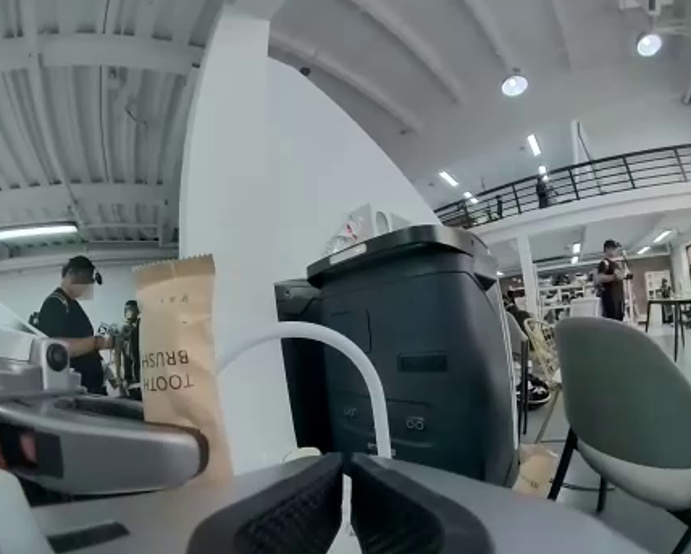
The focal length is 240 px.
Give me the direct distance from the spot at 260,225 to the spot at 486,175.
a) 2993 millimeters
b) 6293 millimeters
c) 4340 millimeters
b
please estimate depth for the spot at 331,370
a) 358 millimeters
b) 763 millimeters
c) 168 millimeters
d) 79 millimeters
b
What's the camera's distance to the spot at 260,225?
a) 721 millimeters
b) 1502 millimeters
c) 346 millimeters
d) 166 millimeters
a
Camera distance of the spot at 486,175?
a) 1436 millimeters
b) 5353 millimeters
c) 2772 millimeters
b
Tell me the distance from the viewpoint to the spot at 236,277.
a) 637 millimeters
b) 1125 millimeters
c) 360 millimeters
a
Depth-wise, how much farther is the spot at 301,201 than the spot at 191,433?
a) 2522 millimeters
b) 917 millimeters
c) 1285 millimeters
d) 1800 millimeters
d
Report the point-to-point distance between the spot at 301,201 and the spot at 530,407.
a) 3530 millimeters
b) 2397 millimeters
b
